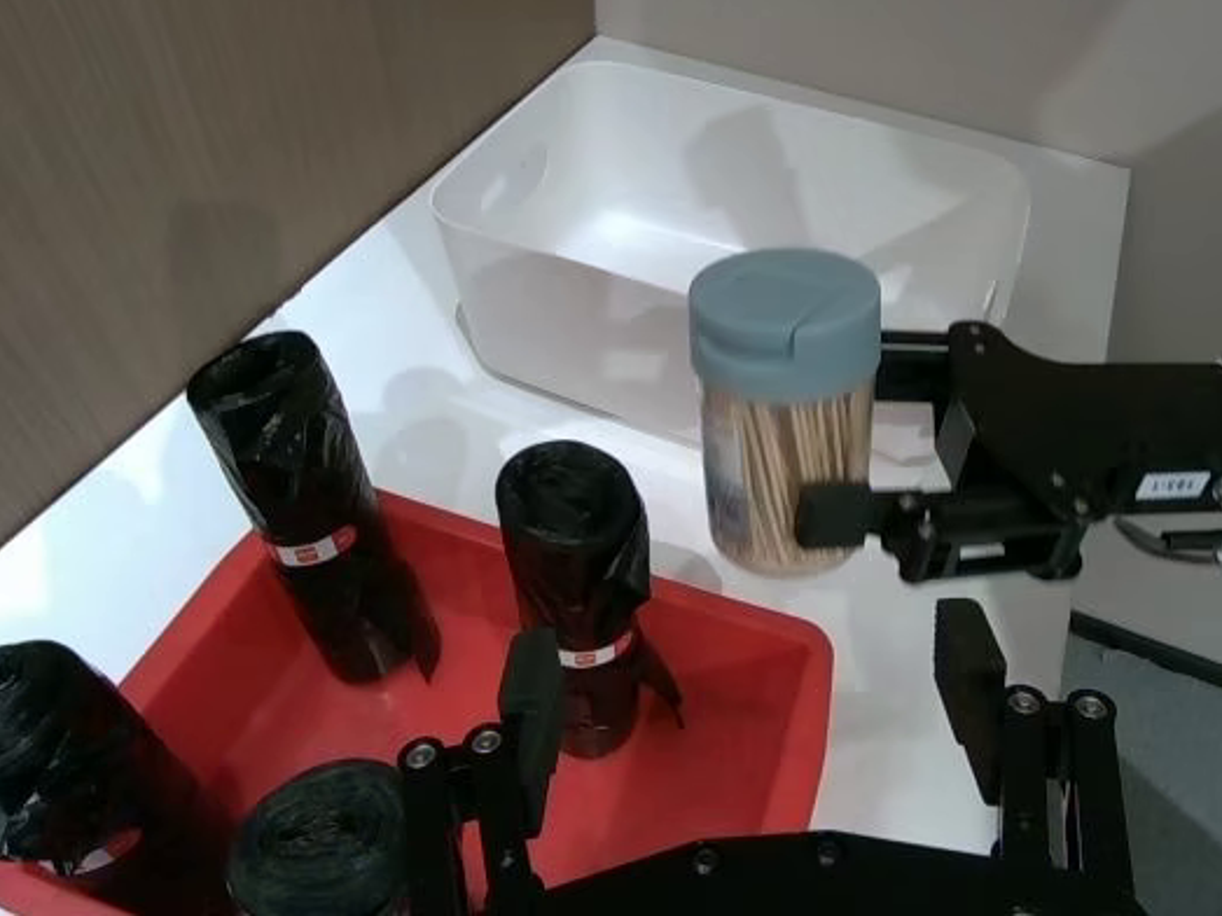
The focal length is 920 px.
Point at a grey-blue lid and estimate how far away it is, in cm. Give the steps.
Position in the image: (786, 321)
Edge pixels: (690, 324), (879, 324)
Apparent size = 879 - 690 = 189 px
Physical size ≈ 4.6 cm
Depth = focal length * physical size / apparent size = 920 * 4.6 / 189 = 22.4 cm
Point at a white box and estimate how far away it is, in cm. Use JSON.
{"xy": [646, 167], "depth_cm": 62.8}
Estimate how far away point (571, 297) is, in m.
0.460
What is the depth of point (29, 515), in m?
0.456
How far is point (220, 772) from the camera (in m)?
0.368
